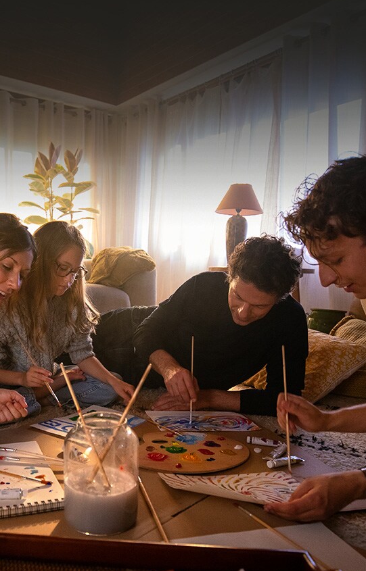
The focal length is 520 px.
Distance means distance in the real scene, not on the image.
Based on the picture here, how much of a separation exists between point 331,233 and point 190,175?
3816 millimetres

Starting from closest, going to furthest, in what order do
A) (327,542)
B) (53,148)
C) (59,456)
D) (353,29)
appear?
(327,542), (59,456), (353,29), (53,148)

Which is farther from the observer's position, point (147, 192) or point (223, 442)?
point (147, 192)

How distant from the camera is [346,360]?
2.45 metres

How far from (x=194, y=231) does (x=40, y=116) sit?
2103mm

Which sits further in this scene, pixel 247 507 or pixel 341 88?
pixel 341 88

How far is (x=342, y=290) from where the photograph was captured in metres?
3.37

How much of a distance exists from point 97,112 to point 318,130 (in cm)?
288

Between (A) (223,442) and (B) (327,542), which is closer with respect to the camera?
(B) (327,542)

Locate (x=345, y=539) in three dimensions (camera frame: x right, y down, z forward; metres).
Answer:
(0.30, 0.47, 0.99)

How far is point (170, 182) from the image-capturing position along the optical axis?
16.6 feet

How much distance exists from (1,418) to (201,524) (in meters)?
0.66

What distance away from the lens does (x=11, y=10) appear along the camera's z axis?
15.8ft

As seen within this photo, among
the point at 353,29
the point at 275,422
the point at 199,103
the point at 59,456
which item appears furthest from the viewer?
the point at 199,103

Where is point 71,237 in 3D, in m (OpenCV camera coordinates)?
(-0.40, -0.17, 1.82)

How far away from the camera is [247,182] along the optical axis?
4.20m

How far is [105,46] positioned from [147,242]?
7.10 feet

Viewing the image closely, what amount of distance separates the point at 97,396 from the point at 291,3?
3.02 metres

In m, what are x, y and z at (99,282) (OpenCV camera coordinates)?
(-0.54, -0.02, 3.32)

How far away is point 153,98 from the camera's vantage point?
17.1 ft

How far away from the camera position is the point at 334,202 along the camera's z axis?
109 centimetres

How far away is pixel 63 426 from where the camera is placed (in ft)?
4.11

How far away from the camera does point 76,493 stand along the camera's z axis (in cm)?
82
